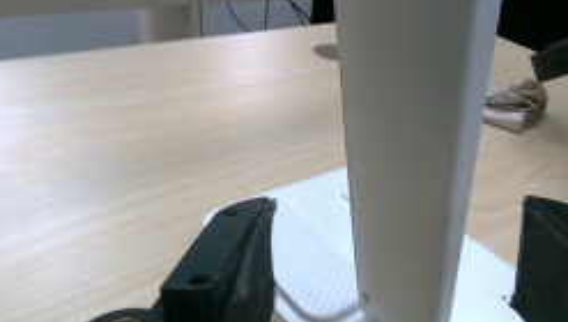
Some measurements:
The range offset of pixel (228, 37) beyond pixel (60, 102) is 14.5 centimeters.
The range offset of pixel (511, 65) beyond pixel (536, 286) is 46.2 centimeters.
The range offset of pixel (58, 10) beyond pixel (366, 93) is 143.2 centimeters.
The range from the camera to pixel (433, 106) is 10.5 centimeters.
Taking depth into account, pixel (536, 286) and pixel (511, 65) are 52.6 centimeters apart.
